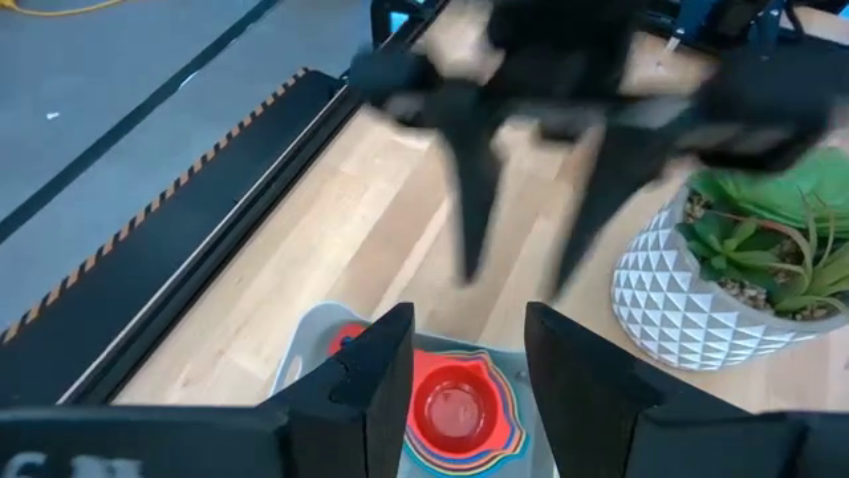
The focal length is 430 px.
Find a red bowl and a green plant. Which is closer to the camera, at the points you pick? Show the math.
Red bowl: pixel (455, 402), depth ≈ 30.1 cm
Green plant: pixel (732, 246), depth ≈ 27.2 cm
Depths: 27.2 < 30.1
Closer to the camera: green plant
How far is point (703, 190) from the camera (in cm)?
29.8
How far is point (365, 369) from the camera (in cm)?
6.9
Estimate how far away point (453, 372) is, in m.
0.30
